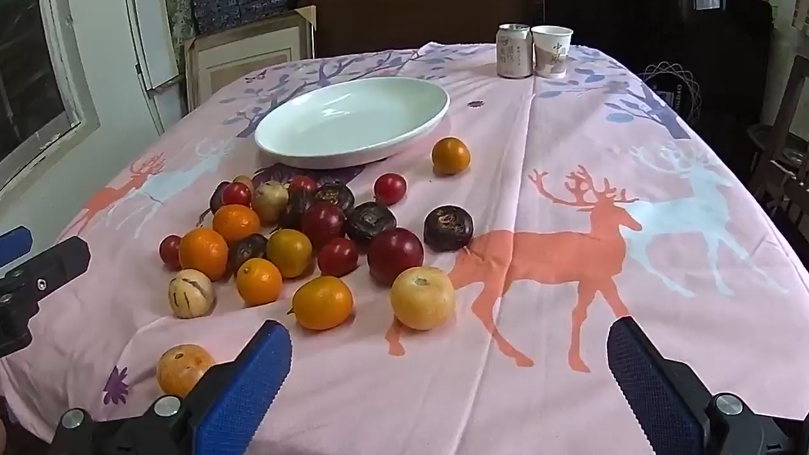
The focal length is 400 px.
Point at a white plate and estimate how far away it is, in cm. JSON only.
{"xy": [347, 123], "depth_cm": 51.8}
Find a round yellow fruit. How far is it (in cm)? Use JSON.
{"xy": [422, 296], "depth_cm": 23.4}
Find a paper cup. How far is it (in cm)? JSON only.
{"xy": [550, 40], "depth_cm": 59.8}
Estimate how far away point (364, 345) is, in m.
0.232
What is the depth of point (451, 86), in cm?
63.0
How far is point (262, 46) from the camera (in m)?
1.336
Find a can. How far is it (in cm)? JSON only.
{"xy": [514, 57], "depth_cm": 63.3}
